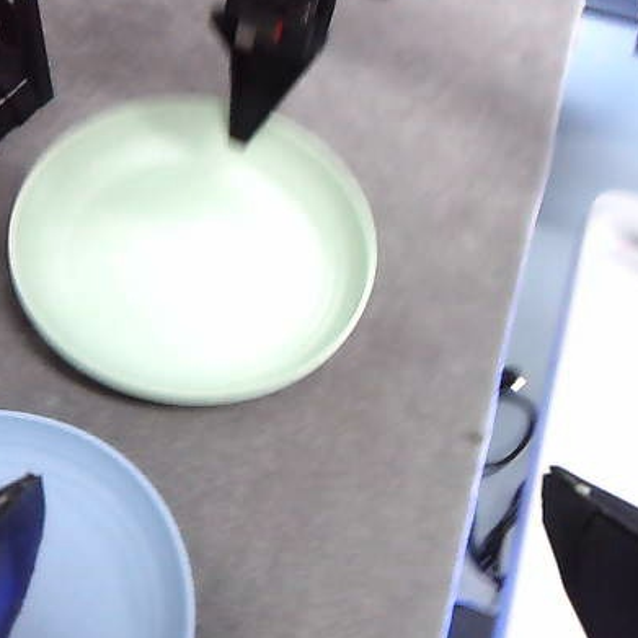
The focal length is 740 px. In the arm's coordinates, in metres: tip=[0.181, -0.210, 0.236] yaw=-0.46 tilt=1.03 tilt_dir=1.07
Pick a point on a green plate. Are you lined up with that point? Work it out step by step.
Green plate: at (196, 270)
Where the gripper would land if it went straight down: below the picture
Offset right in the picture ≈ -0.046 m
Offset up in the picture ≈ 0.260 m
Picture right, in the arm's axes = (cos(yaw), sin(yaw)) = (cos(-0.46), sin(-0.46)) = (0.896, -0.444)
Picture up, in the arm's axes = (-sin(yaw), cos(yaw)) = (0.444, 0.896)
Move = offset right · picture right + offset up · picture up = -0.046 · (0.896, -0.444) + 0.260 · (0.444, 0.896) = (0.074, 0.253) m
Goal = tip + move = (0.181, -0.210) + (0.074, 0.253) = (0.255, 0.043) m
Distance to move = √(0.074² + 0.253²) = 0.264 m
Lined up (within 0.02 m)? 0.264 ≥ 0.02, so no
